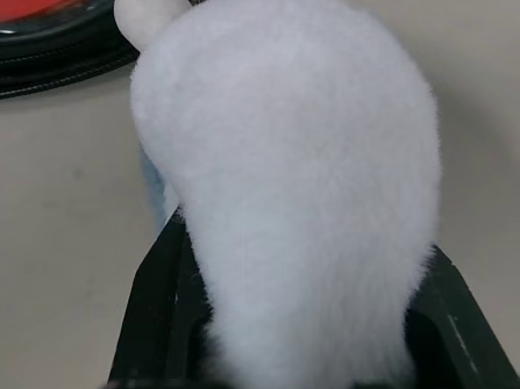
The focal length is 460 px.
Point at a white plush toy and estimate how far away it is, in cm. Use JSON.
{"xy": [292, 195], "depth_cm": 5.7}
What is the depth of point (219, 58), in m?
0.064
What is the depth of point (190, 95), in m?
0.065
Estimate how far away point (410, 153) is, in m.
0.062
